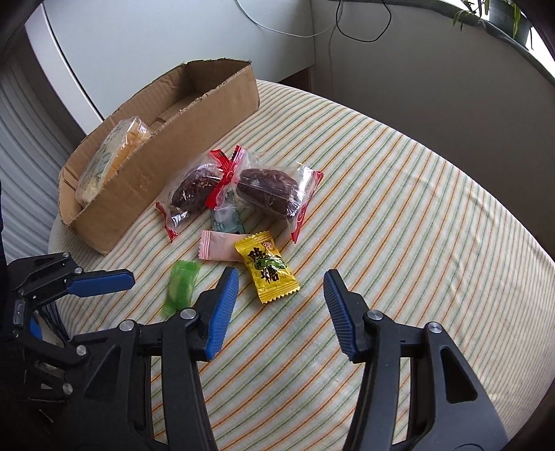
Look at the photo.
[request] Less than 3 cm between the lens and the spot at (443,330)?
[reply] Nope
[request] camera to the yellow candy at pixel (267,272) longer than camera to the spot at (192,219)?
[reply] Nope
[request] Of the spot at (279,47) and the spot at (388,198), which one is farther from the camera?
[reply] spot at (279,47)
[request] If I'm looking through this camera, how far away is the spot at (128,139)? [cm]
[reply] 16.7
